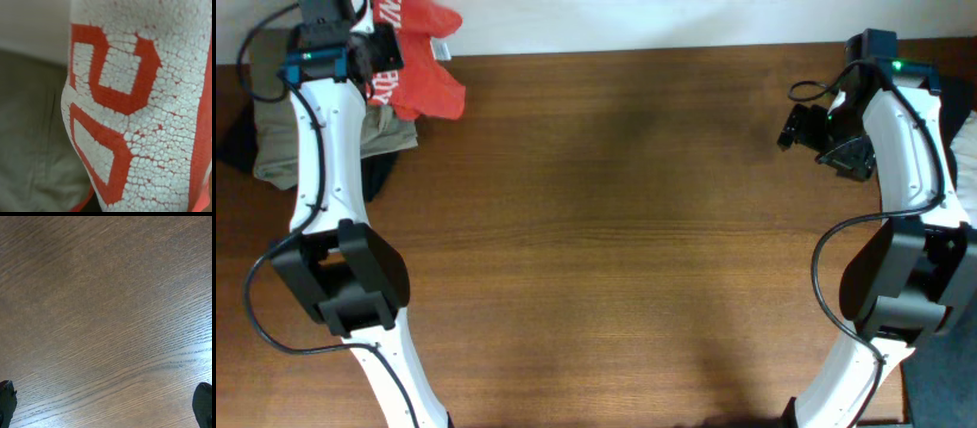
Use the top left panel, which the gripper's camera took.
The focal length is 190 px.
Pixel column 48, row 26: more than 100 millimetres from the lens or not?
Yes
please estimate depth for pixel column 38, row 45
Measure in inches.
Approximately 11.9 inches.
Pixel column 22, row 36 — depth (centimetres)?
The depth is 29.2 centimetres.
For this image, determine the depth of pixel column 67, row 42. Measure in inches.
11.0 inches, roughly.
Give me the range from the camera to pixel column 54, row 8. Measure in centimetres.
About 23.0 centimetres.
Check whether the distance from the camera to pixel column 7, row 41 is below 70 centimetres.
Yes
